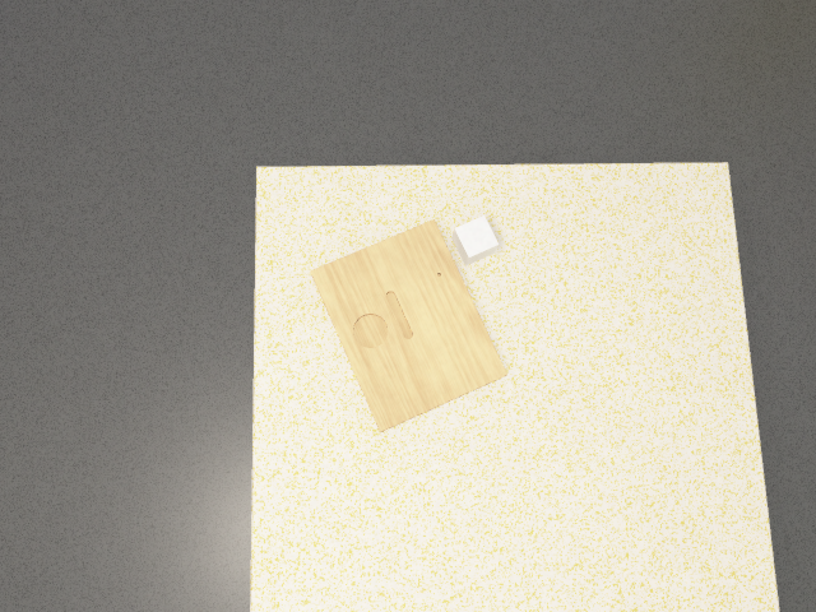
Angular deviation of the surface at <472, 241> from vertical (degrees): 90
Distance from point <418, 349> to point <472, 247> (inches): 5
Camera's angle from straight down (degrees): 12
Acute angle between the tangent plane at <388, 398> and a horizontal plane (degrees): 0
